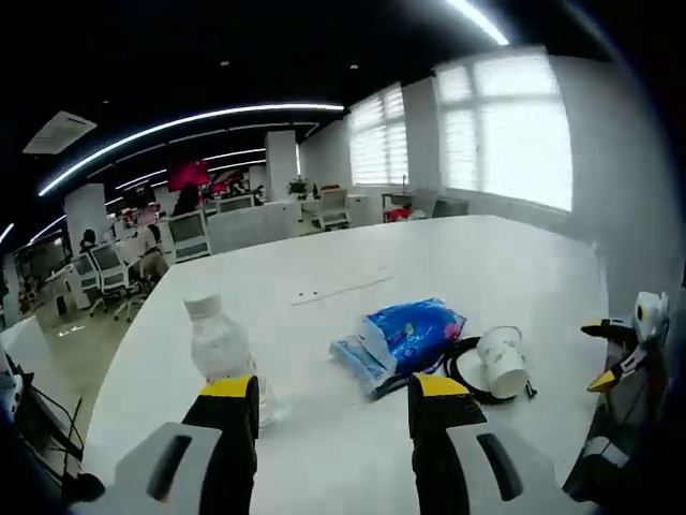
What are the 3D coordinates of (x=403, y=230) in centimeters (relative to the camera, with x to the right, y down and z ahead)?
(33.1, -22.1, 112.4)

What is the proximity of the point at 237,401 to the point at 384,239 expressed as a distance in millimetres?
948

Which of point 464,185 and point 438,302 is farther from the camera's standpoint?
point 464,185

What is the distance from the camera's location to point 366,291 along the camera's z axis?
1.789ft

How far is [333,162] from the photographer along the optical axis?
15.840 feet

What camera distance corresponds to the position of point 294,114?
3916 mm

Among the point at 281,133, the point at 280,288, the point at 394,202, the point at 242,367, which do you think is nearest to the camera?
the point at 242,367

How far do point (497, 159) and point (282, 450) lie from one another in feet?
8.717

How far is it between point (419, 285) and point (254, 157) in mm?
5830

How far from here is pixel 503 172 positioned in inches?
66.59

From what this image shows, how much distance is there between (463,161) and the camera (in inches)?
82.74

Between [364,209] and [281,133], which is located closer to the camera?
[364,209]

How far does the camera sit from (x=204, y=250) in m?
1.894

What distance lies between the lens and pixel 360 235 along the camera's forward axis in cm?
106.4

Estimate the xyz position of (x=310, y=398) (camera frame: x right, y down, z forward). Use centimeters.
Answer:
(-4.0, 17.1, 27.5)

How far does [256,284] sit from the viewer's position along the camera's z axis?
62.6cm

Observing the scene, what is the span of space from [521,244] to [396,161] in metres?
2.777
